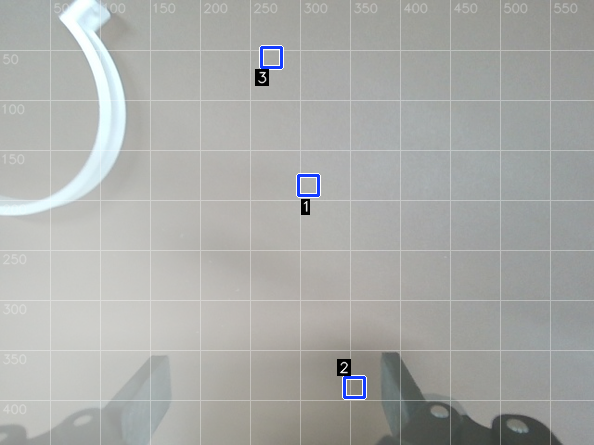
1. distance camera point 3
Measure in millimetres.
260
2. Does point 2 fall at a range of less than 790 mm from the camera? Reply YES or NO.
YES
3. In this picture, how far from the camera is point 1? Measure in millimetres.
281
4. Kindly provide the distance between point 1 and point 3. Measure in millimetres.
98
